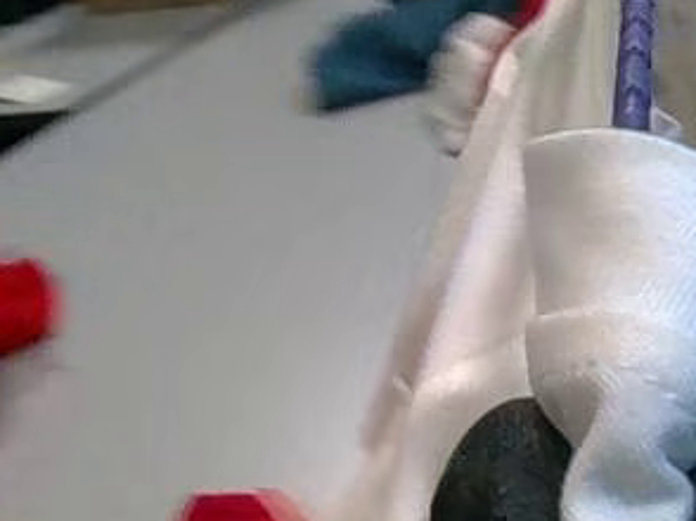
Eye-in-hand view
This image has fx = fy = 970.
Q: Pixel (635, 209) or pixel (188, 60): which one is nearer the camera? Tell me briefly.
A: Between pixel (635, 209) and pixel (188, 60), the one more in the foreground is pixel (635, 209).
Q: Judging from the image, how far is pixel (635, 209) from pixel (555, 60)? [cm] Tell me briefly.
A: The straight-line distance between pixel (635, 209) and pixel (555, 60) is 8.6 centimeters.
Q: Pixel (656, 280) is how far from the camera? [cm] Tell me briefly.
A: Relative to the camera, pixel (656, 280) sits at a depth of 7.0 centimeters.
Q: In this picture, how far from the camera is pixel (680, 377)? [cm] Tell me briefly.
A: The range from the camera to pixel (680, 377) is 6.6 centimeters.
Q: How far into the scene is pixel (275, 491), counting from the camera? [cm] Tell me briefly.
A: Pixel (275, 491) appears at a camera distance of 39.0 centimeters.
